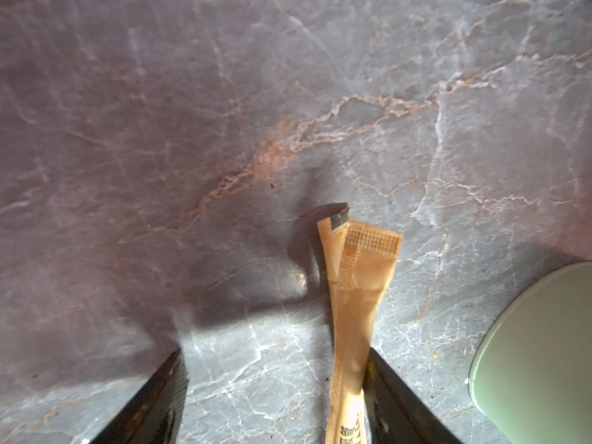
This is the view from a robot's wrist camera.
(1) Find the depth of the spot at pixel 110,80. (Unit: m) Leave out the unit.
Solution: 0.060
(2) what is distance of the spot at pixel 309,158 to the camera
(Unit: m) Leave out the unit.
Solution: 0.083
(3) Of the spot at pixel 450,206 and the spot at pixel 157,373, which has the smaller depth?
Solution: spot at pixel 157,373
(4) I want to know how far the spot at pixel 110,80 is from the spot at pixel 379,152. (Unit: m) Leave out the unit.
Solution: 0.083
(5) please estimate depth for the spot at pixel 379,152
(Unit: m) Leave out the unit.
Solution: 0.090
